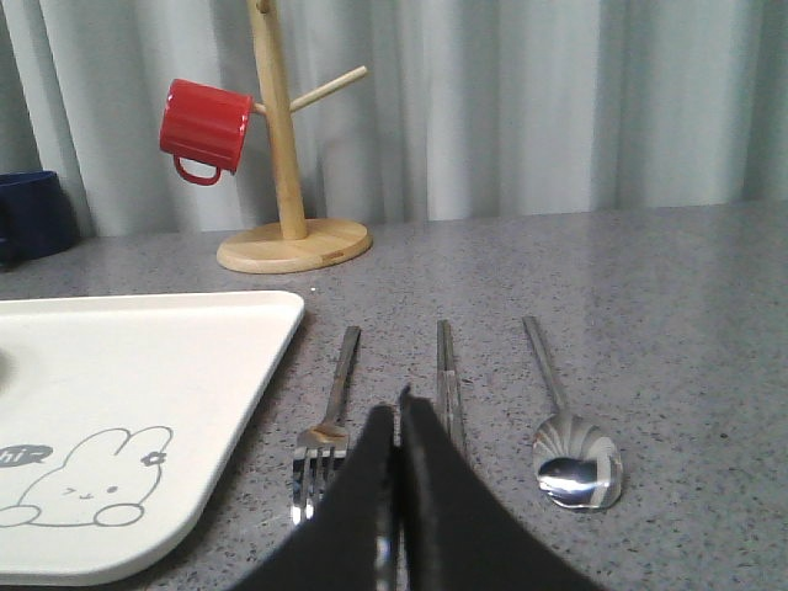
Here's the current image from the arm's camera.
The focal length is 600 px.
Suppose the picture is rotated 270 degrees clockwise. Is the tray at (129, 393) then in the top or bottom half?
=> Bottom
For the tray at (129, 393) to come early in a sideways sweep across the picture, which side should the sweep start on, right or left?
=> Left
